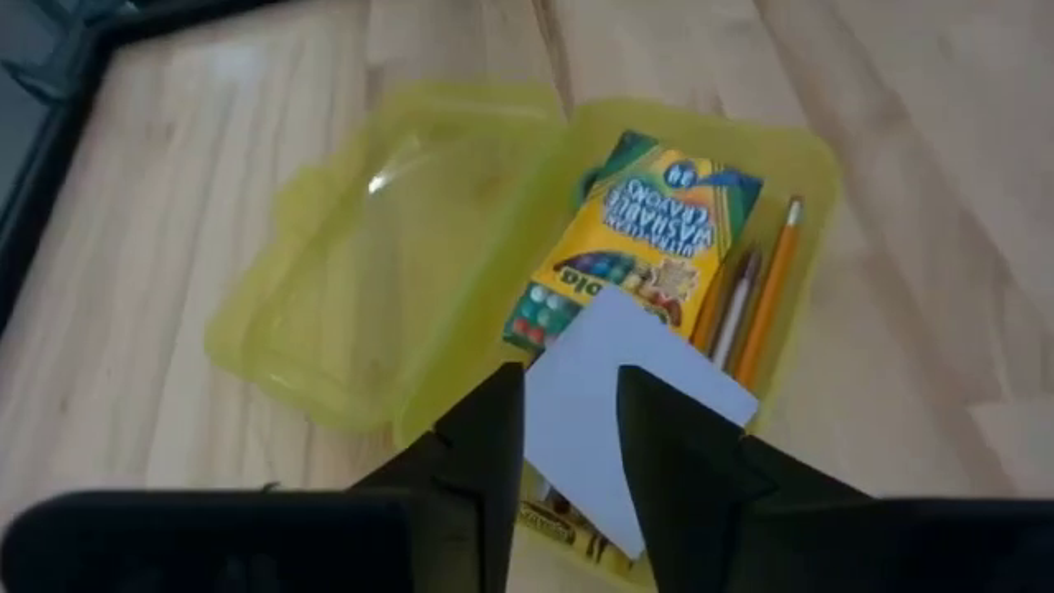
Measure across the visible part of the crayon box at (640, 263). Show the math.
Real size ≈ 7.0 cm
Edges: (568, 227), (706, 297)
Size in pixels = √((706 - 568)² + (297 - 227)²) = 155 px
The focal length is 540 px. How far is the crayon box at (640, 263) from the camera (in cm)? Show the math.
Depth = focal length · real size / size in pixels = 540 · 7.0 / 155 = 24.4 cm
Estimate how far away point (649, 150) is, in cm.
26.3
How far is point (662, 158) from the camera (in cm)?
26.1
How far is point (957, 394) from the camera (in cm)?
22.9
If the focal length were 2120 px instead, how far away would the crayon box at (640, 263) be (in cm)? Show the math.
Depth = focal length · real size / size in pixels = 2120 · 7.0 / 155 = 95.7 cm
